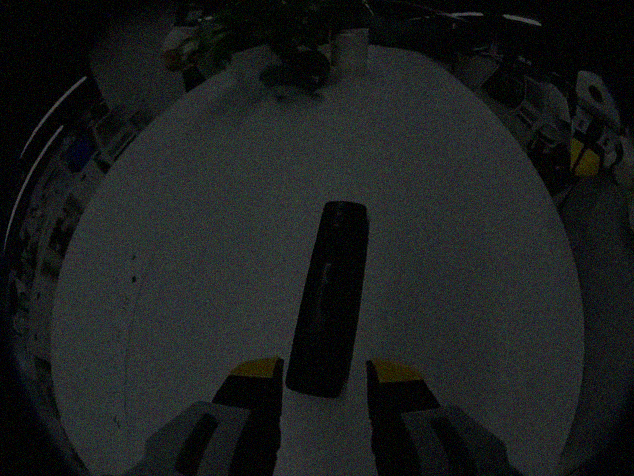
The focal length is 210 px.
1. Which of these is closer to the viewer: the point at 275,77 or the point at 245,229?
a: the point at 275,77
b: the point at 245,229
b
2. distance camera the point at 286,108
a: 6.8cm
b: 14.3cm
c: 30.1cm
c
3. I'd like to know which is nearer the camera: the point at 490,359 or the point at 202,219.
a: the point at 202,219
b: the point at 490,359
b
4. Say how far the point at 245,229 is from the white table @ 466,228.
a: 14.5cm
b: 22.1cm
b
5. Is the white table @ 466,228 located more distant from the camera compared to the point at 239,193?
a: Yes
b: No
b
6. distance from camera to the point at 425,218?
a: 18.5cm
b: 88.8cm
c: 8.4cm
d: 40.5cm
a
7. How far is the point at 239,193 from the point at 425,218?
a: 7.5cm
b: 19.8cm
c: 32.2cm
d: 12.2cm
b
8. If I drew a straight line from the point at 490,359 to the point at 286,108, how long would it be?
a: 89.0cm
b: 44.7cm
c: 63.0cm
b
